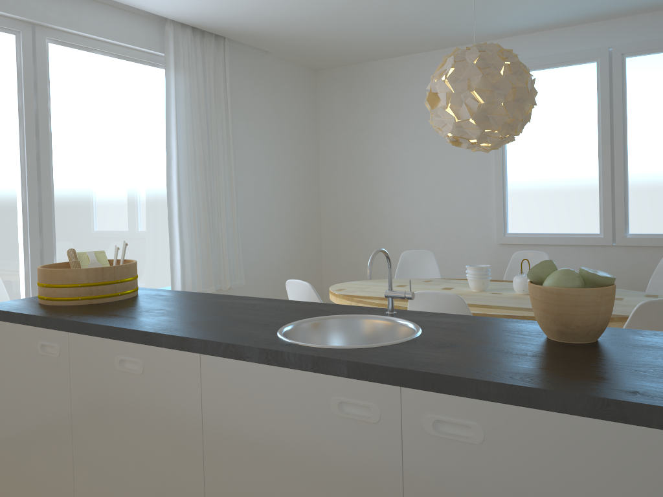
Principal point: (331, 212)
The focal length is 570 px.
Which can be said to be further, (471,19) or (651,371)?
(471,19)

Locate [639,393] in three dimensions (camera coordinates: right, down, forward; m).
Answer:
(0.56, 0.33, 1.04)

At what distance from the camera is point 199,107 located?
4.51m

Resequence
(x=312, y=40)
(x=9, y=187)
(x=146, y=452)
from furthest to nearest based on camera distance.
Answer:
(x=312, y=40) > (x=9, y=187) > (x=146, y=452)

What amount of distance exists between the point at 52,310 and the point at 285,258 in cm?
356

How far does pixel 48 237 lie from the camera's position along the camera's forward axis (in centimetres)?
360

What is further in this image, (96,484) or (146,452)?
(96,484)

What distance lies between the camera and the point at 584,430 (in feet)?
3.41

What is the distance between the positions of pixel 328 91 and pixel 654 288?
3.58 m

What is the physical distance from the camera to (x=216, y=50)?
4762 mm

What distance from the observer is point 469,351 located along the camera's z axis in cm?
135

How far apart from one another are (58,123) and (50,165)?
0.94ft

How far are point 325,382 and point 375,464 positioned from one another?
0.21 m

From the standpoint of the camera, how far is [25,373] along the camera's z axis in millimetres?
2023

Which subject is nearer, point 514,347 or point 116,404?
point 514,347

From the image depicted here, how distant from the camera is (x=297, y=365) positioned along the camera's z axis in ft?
4.54

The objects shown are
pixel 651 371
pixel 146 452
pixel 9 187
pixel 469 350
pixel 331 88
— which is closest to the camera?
pixel 651 371

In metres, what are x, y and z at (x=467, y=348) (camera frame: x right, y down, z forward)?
(0.33, 0.33, 1.38)

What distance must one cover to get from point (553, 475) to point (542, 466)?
0.07 ft

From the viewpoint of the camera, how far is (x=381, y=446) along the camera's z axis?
1268 millimetres

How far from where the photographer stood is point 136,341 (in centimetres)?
170

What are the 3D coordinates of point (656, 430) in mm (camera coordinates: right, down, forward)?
(556, 372, 980)

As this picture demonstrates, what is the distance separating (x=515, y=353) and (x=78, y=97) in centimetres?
345
